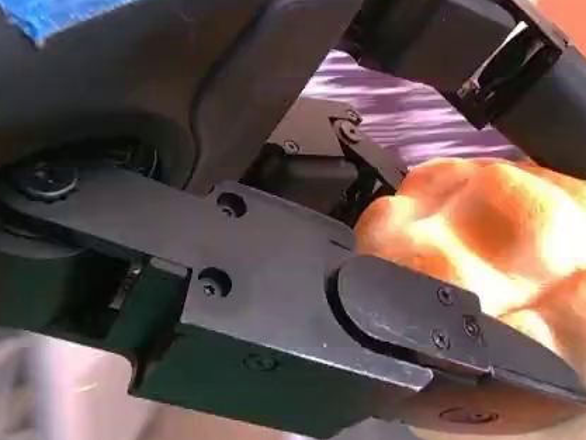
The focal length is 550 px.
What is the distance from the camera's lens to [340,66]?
1122mm

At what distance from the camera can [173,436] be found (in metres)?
1.872

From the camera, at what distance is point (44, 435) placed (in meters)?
1.203

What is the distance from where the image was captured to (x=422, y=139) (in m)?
1.145

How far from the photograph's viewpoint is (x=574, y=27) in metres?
2.956

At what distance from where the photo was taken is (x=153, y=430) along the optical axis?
1.916 m
